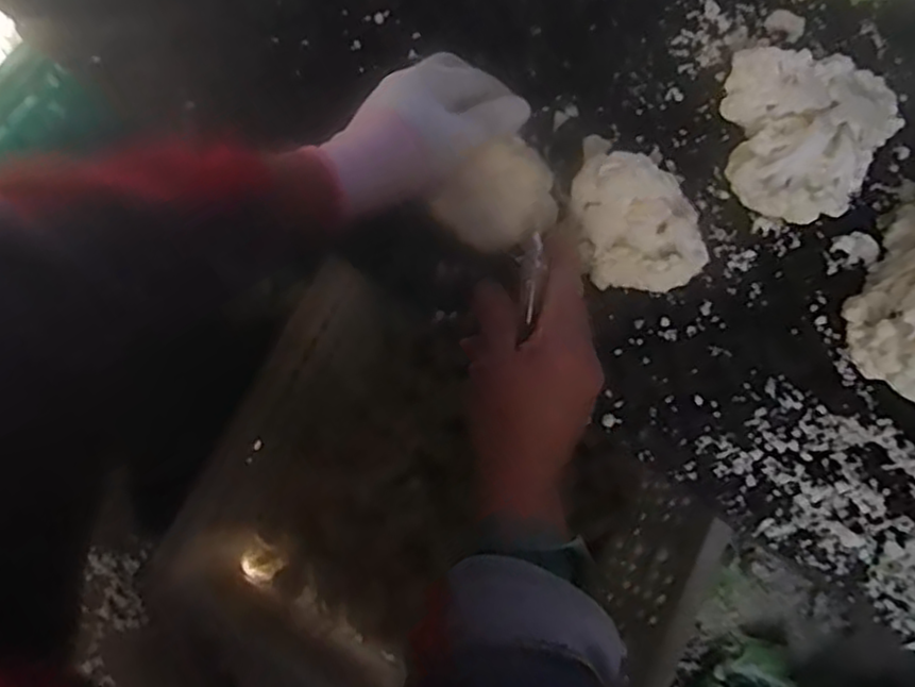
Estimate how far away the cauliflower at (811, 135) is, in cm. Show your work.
Endpoints: (724, 118), (902, 118)
Real size ≈ 12.0 cm
Apparent size = 902 - 724 = 178 px
Focal length ≈ 740 px
Depth = focal length × real size / apparent size = 740 × 12.0 / 178 = 49.9 cm
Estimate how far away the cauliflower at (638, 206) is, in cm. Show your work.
Endpoints: (600, 138), (600, 289)
Real size ≈ 9.3 cm
Apparent size = 289 - 138 = 151 px
Depth = focal length × real size / apparent size = 740 × 9.3 / 151 = 45.6 cm
